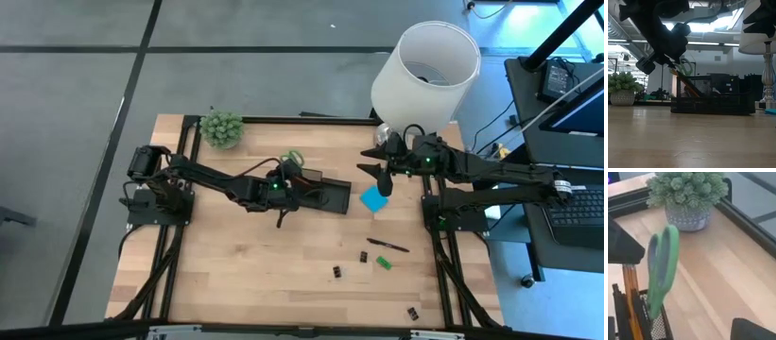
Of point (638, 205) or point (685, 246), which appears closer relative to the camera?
point (685, 246)

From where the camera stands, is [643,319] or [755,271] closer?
[643,319]

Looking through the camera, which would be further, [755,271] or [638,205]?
[638,205]

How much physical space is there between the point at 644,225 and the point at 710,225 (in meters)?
0.149

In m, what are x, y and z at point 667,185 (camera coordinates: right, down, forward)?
(-0.048, -0.132, 0.588)

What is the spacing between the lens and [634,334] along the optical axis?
0.335m

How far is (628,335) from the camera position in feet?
1.090

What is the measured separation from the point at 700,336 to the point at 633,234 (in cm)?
31.5

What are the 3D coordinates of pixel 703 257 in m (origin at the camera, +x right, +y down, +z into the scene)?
(0.019, 0.004, 0.580)

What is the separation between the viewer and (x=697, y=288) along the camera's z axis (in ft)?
1.674

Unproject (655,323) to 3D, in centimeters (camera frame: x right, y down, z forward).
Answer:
(-4.5, 8.2, 36.0)

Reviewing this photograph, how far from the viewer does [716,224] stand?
67.2 centimetres

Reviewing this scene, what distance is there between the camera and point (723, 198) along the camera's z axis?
0.727 metres

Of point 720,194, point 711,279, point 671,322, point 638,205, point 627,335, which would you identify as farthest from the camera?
point 638,205

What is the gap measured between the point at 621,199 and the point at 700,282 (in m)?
0.359

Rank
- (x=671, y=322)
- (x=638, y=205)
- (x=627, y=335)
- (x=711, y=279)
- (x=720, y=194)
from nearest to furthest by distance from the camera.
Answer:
1. (x=627, y=335)
2. (x=671, y=322)
3. (x=711, y=279)
4. (x=720, y=194)
5. (x=638, y=205)

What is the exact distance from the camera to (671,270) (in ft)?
1.062

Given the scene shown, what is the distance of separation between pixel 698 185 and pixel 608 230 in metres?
0.303

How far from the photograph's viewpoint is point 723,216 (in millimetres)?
695

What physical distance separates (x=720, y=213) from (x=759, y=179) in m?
2.532

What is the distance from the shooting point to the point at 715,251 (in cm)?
59.4

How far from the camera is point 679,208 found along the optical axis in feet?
1.969

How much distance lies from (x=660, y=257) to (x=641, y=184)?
0.577 m
